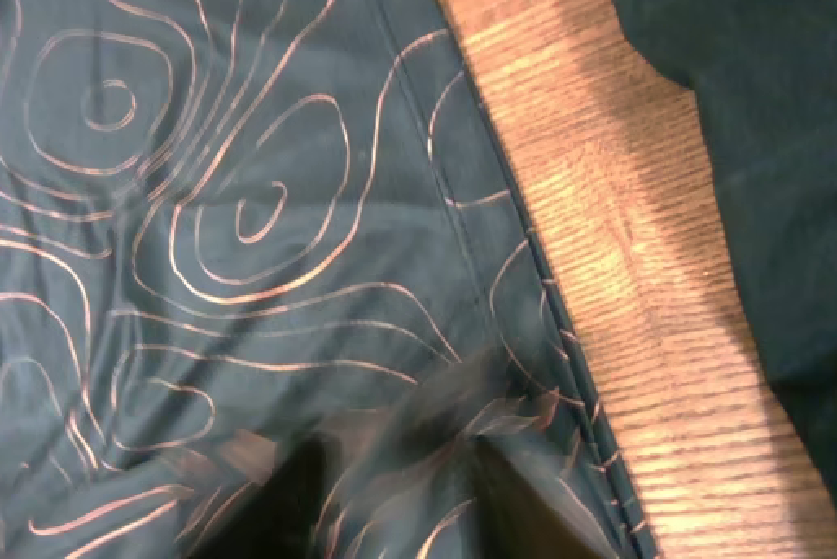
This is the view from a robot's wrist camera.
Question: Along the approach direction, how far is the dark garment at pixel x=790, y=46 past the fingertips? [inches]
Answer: 2.0 inches.

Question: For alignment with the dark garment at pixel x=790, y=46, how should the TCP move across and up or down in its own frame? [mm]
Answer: 85 millimeters to the right and 67 millimeters up.

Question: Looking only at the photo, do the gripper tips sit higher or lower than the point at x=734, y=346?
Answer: Lower.

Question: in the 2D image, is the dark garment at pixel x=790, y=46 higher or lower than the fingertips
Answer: Higher.

